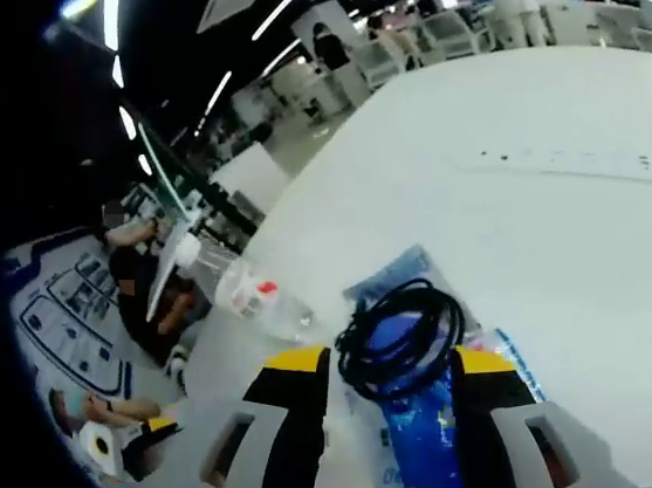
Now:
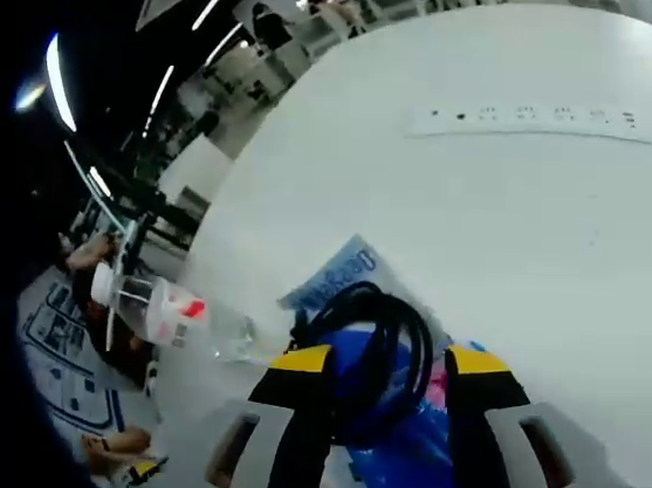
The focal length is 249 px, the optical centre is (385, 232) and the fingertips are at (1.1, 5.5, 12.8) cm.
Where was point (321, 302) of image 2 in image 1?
[381, 294]
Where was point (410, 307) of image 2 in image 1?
[452, 299]
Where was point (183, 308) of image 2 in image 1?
[259, 284]
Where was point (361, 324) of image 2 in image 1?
[414, 310]
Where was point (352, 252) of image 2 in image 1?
[412, 256]
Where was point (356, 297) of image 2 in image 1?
[409, 291]
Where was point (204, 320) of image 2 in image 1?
[274, 298]
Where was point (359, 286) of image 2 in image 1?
[414, 281]
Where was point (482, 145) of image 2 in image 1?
[523, 182]
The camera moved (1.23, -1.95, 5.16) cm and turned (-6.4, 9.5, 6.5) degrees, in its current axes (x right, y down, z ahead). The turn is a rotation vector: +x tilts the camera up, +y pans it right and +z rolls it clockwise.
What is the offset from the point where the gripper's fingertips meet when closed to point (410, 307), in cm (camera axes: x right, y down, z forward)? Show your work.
In image 1: (452, 299)
Lens distortion: small
Corrected for the turn = (452, 299) rotated by (6.4, -9.5, -6.5) degrees = (414, 263)
Disparity in y = 263 - 307 = -44 px
Pixels from centre = 263 - 232 = 31 px
Depth = (focal length · move down - pixels from centre · move ahead) / disparity = (249 · (-1.95) - 31 · 5.16) / (-44) = (-485.55 - 159.96) / (-44) = -645.51 / (-44) = 14.7 cm
Right of the camera ≈ 1.5 cm
Down from the camera ≈ 4.6 cm
Offset = (right, down, depth) - fingertips = (1.5, 4.6, 14.7) - (1.1, 5.5, 12.8) = (0.4, -0.9, 1.9) cm
Would the fingertips close on that exact spot? no
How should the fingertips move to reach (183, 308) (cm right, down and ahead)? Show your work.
In image 1: (259, 284)
Lens distortion: too large to triangulate
Depth by eye ≈ 14.4 cm
Right of the camera ≈ -16.4 cm
Down from the camera ≈ 6.2 cm
Offset = (right, down, depth) - fingertips = (-16.4, 6.2, 14.4) - (1.1, 5.5, 12.8) = (-17.5, 0.7, 1.6) cm
Would the fingertips close on that exact spot? no
